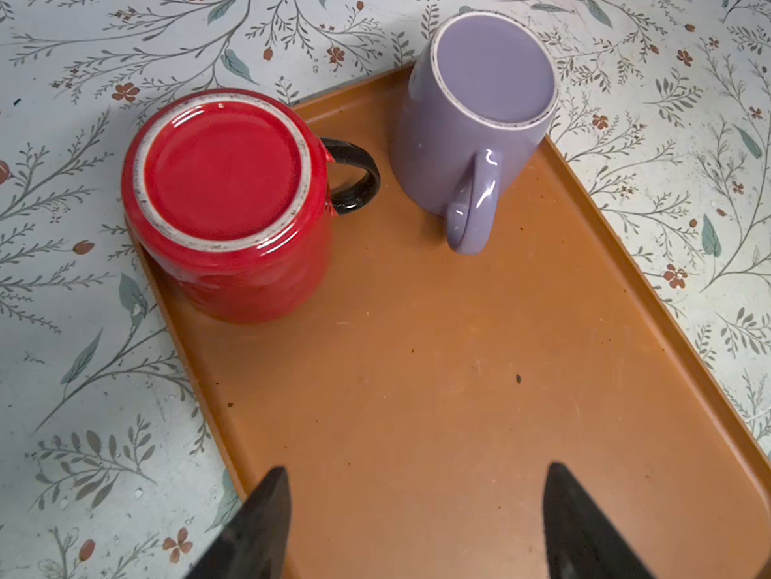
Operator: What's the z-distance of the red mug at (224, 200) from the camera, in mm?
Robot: The depth of the red mug at (224, 200) is 181 millimeters.
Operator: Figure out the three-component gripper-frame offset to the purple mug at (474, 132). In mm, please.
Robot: For the jaws to reach the purple mug at (474, 132), they need to travel 32 millimeters to the right, 33 millimeters up and 158 millimeters forward.
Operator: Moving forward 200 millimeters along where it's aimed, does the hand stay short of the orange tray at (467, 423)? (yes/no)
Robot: no
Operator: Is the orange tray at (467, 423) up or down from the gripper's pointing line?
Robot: For pointing at the orange tray at (467, 423), the required vertical shift in the gripper frame is down.
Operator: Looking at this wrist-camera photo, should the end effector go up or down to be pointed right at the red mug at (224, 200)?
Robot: Judging by the wrist camera, the tool tip reaches alignment with the red mug at (224, 200) by moving up.
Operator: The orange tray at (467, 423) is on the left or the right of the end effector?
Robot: Relative to the gripper, the orange tray at (467, 423) is on the right.
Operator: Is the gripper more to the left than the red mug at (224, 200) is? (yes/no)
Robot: no
